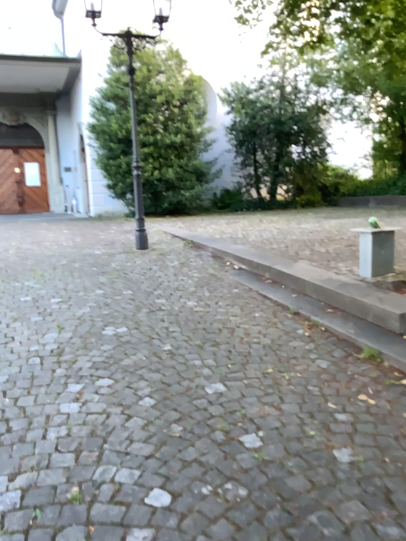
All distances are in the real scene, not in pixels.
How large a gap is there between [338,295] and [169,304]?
146 centimetres

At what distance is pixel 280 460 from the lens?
2003 mm

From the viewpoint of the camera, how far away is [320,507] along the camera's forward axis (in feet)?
5.65

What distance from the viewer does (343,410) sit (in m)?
2.40

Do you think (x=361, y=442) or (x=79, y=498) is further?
(x=361, y=442)

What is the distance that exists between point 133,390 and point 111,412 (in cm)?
26

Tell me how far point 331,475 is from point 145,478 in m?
0.74

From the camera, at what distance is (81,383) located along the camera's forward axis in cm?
272

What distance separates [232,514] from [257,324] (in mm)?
2106

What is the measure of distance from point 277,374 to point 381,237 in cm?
197

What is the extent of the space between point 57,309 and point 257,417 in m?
2.42

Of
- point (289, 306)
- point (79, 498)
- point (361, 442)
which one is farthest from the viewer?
point (289, 306)

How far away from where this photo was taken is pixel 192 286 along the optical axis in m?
4.92

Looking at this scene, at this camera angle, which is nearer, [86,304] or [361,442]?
[361,442]

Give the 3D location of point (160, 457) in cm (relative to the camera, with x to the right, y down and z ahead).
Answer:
(-18, 80, 203)

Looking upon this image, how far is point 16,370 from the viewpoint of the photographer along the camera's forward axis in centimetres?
293

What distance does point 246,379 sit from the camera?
109 inches

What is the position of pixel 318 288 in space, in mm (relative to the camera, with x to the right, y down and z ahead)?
(1013, 161, 4174)

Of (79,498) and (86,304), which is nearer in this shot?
(79,498)

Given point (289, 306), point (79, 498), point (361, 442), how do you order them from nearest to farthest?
point (79, 498) < point (361, 442) < point (289, 306)

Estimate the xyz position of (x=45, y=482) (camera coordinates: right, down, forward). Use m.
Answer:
(-0.62, 0.84, 1.88)

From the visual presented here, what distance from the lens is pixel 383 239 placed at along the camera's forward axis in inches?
164

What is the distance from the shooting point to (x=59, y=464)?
6.53 ft
